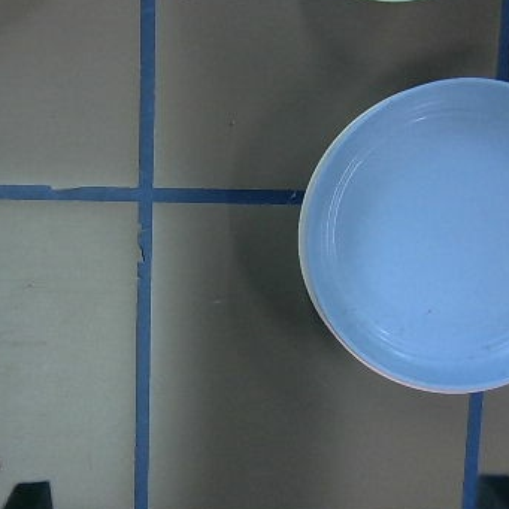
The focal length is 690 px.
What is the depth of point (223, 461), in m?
0.50
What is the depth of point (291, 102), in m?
0.47
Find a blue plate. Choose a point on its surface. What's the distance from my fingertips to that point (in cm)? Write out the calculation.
Where the fingertips would meet: at (259, 494), depth ≈ 16.0 cm
Blue plate: at (458, 239), depth ≈ 47.9 cm
Forward = object depth − fingertip depth = 47.9 − 16.0 = 31.9 cm
Right of the fingertips ≈ 16.3 cm
Down from the fingertips ≈ -6.2 cm
Total distance = √(forward² + right² + down²) = √(31.9² + 16.3² + (-6.2)²) = 36.4 cm
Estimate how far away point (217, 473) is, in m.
0.50
